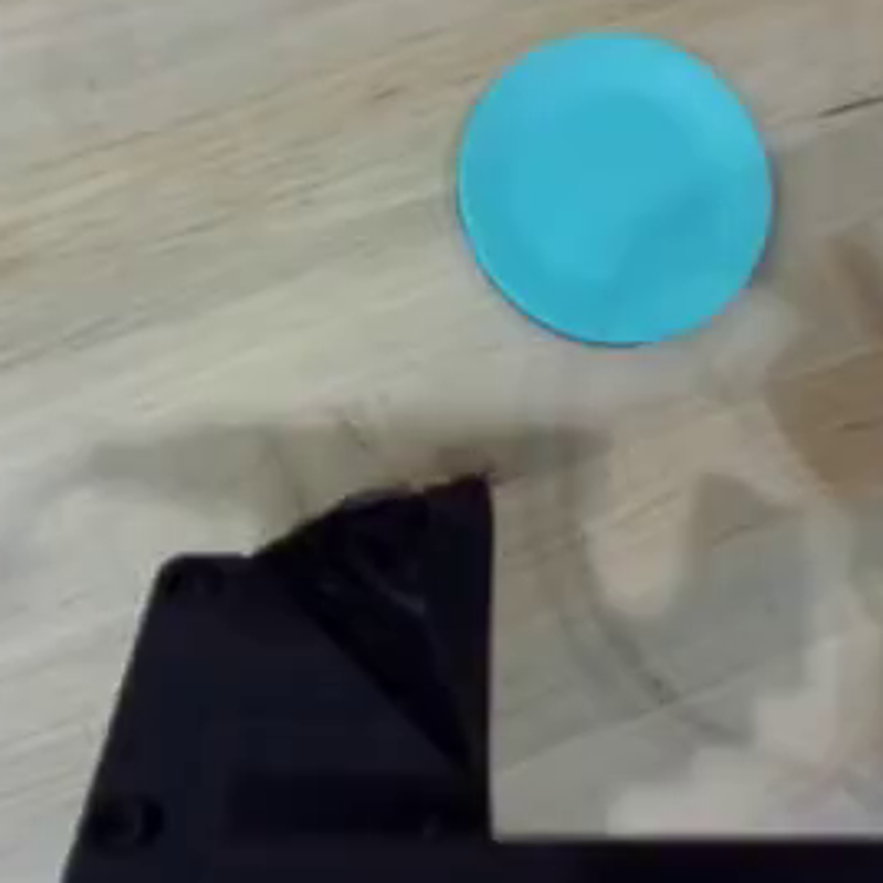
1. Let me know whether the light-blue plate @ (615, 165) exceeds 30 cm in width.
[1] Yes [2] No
2
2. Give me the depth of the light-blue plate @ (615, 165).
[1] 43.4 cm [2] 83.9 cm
1
